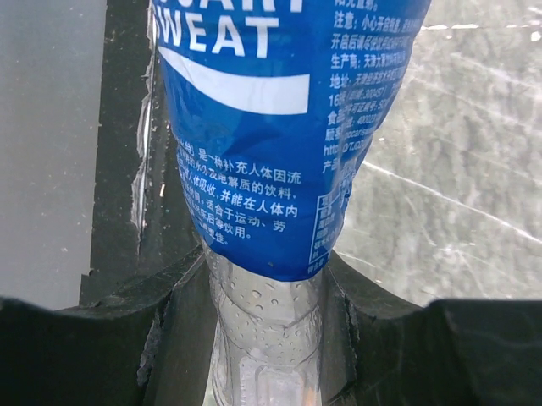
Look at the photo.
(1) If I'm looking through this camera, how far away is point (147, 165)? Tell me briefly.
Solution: Measured from the camera, point (147, 165) is 31.1 cm away.
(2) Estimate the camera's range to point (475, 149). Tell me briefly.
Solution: From the viewpoint of this photo, point (475, 149) is 26.0 cm away.
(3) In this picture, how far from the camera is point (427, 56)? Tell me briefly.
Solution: The distance between the lens and point (427, 56) is 26.8 cm.
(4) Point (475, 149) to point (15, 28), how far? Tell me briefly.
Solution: The real-world distance between point (475, 149) and point (15, 28) is approximately 45.5 cm.
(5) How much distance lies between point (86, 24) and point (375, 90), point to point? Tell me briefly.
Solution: Measured in 3D, the distance from point (86, 24) to point (375, 90) is 36.6 cm.
